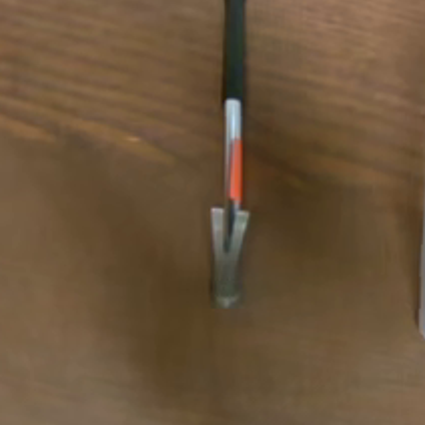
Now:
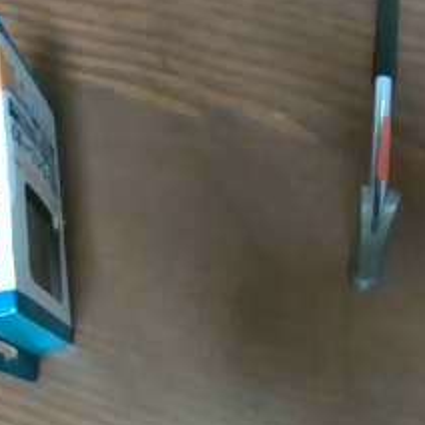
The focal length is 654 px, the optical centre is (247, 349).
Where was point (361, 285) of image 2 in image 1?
[223, 303]
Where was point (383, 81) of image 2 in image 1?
[233, 104]
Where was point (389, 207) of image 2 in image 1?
[240, 227]
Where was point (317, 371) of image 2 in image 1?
[185, 390]
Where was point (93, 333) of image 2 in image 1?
out of view
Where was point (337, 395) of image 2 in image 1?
[206, 413]
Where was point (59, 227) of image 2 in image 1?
out of view
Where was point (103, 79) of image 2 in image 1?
out of view
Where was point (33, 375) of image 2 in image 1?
out of view
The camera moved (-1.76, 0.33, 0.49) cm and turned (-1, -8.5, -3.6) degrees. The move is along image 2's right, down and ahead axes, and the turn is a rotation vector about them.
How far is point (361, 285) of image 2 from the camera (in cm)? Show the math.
In image 1: (223, 303)
Lens distortion: small
Corrected for the turn = (223, 303) rotated by (1, 8.5, 3.6) degrees = (324, 293)
Parallax in x = 324 − 361 = -37 px
Pixels from centre = 324 − 247 = 77 px
Depth = (focal length × move right − pixels from centre × move ahead) ÷ parallax = (654 × (-1.76) − 77 × 0.49) ÷ (-37) = (-1151.04 − 37.73) ÷ (-37) = -1188.77 ÷ (-37) = 32.1 cm
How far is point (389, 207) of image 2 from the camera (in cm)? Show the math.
In image 1: (240, 227)
Lens distortion: small
Corrected for the turn = (240, 227) rotated by (1, 8.5, 3.6) degrees = (346, 217)
Parallax in x = 346 − 389 = -43 px
Pixels from centre = 346 − 247 = 99 px
Depth = (focal length × move right − pixels from centre × move ahead) ÷ parallax = (654 × (-1.76) − 99 × 0.49) ÷ (-43) = (-1151.04 − 48.51) ÷ (-43) = -1199.55 ÷ (-43) = 27.9 cm
